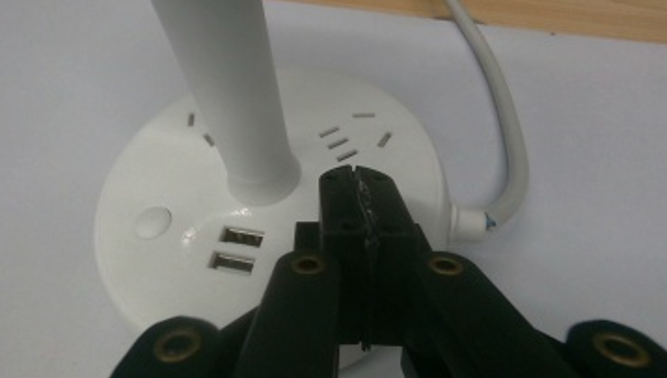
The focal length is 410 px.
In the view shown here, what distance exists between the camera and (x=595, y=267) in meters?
0.142

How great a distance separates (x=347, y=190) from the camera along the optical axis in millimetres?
93

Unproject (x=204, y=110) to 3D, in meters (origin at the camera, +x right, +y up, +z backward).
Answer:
(-0.033, 0.020, -0.102)

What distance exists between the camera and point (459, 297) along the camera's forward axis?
6.6 cm

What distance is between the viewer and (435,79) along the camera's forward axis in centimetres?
20.2

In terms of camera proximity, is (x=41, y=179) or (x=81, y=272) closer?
(x=81, y=272)

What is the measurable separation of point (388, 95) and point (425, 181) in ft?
0.138

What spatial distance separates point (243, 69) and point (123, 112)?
5.54 inches

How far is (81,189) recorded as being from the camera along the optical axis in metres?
0.174

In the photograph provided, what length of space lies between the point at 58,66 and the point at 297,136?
7.12 inches

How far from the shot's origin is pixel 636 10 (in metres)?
0.259

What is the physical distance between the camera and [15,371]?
5.12 inches

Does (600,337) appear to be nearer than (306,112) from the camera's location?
Yes

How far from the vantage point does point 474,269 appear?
0.074m

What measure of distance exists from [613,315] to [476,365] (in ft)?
0.350

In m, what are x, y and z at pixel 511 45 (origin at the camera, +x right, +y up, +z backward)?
(0.092, 0.075, -0.213)

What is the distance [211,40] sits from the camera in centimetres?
8.3

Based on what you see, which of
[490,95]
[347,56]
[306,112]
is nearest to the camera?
[306,112]

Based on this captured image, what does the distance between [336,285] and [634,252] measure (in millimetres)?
129

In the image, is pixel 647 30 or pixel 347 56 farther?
pixel 647 30

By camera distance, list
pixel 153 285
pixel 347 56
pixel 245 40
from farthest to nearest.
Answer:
1. pixel 347 56
2. pixel 153 285
3. pixel 245 40

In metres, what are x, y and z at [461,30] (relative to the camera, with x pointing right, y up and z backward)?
(0.070, 0.087, -0.223)

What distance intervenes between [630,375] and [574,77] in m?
0.179
